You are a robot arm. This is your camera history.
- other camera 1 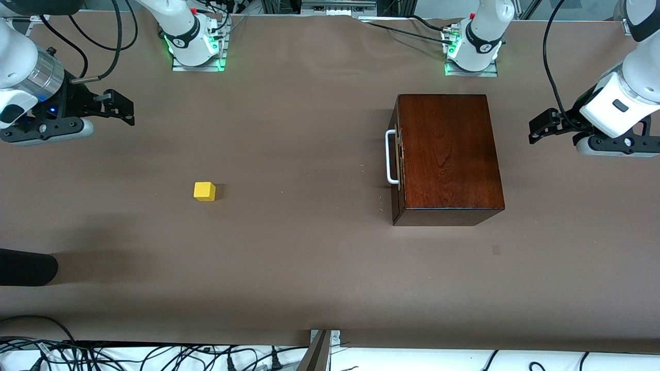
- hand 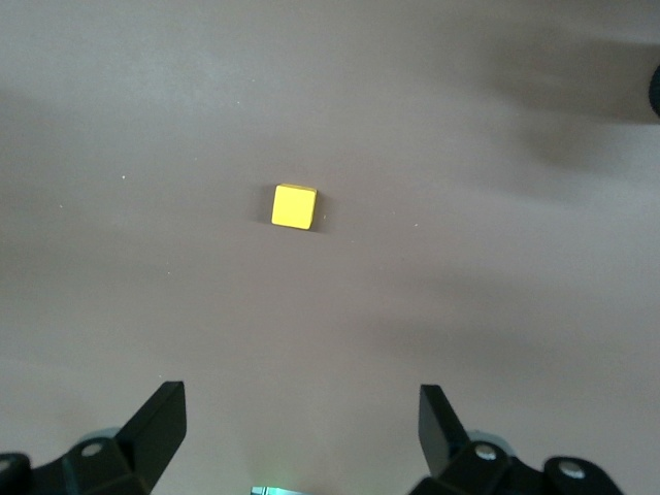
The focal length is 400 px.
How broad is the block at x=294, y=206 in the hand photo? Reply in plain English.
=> It measures about 5.1 cm.
